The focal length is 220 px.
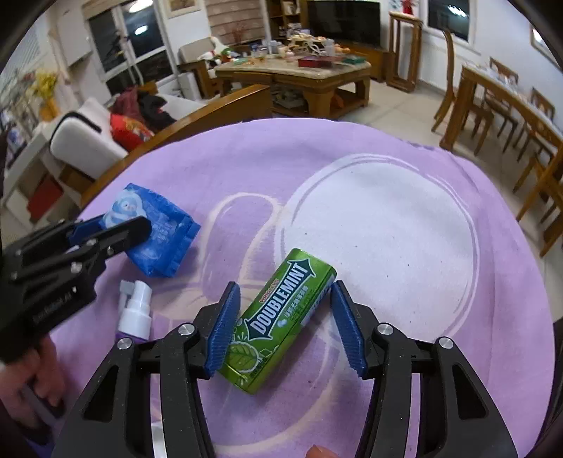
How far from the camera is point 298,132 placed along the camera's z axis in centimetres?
20.5

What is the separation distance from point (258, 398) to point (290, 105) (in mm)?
1805

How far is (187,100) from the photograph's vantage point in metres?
1.250

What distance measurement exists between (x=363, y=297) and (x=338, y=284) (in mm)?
25

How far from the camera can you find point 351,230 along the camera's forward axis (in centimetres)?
14.8

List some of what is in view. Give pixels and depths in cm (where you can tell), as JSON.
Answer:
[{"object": "green Doublemint gum box", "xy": [282, 317], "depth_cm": 10.0}, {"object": "purple cloth", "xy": [387, 169], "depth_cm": 17.0}, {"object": "purple spray bottle", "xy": [134, 314]}]

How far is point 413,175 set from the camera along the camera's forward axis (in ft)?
0.531

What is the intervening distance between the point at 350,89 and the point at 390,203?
210.9cm

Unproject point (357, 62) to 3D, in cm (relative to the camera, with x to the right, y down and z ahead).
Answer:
(60.1, -137.9, 125.7)

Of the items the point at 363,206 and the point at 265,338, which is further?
the point at 363,206

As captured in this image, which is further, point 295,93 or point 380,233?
point 295,93

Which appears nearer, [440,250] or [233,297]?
[233,297]

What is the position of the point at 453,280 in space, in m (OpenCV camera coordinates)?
(0.118, 0.031, 0.114)

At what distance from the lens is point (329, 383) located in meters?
0.098

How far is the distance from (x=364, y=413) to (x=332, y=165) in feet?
0.610

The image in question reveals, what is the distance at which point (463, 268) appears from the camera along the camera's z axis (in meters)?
0.116

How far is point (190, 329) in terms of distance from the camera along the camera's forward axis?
0.242 feet

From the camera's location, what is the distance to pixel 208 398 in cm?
9.8
